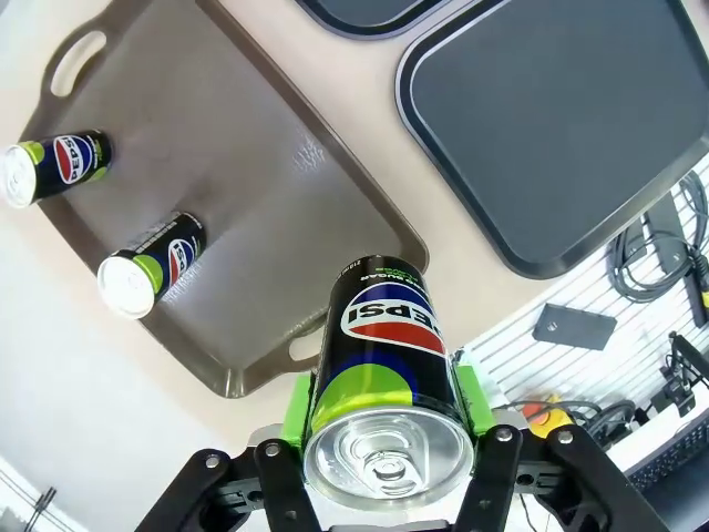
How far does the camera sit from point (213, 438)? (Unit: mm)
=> 503
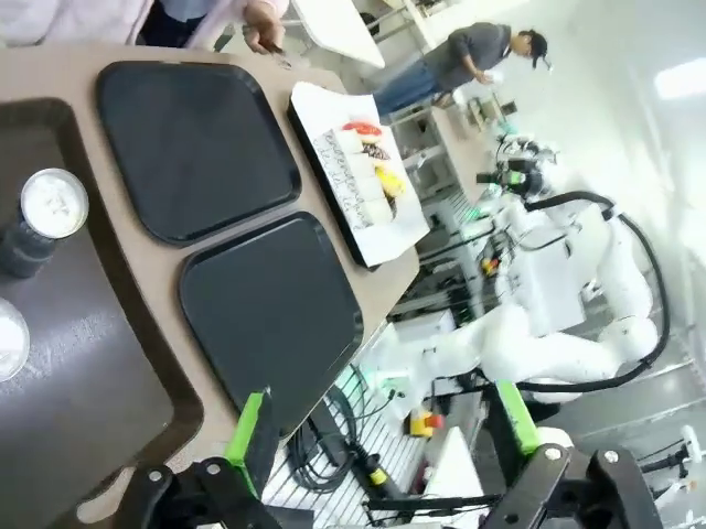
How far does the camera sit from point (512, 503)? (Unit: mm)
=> 71
